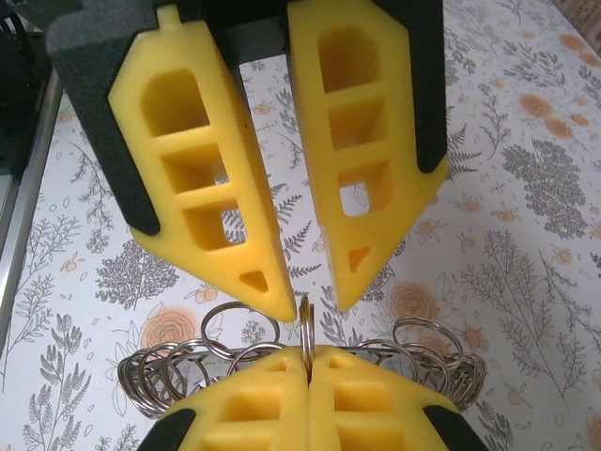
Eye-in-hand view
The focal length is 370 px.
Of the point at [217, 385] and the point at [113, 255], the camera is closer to the point at [217, 385].
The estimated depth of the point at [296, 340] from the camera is 281 millimetres.
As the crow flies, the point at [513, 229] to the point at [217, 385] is 359 millimetres.
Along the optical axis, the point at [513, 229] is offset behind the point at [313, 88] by 288 millimetres.
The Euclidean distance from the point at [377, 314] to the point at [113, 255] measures 222 millimetres.
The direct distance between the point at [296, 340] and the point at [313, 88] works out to 243 millimetres.
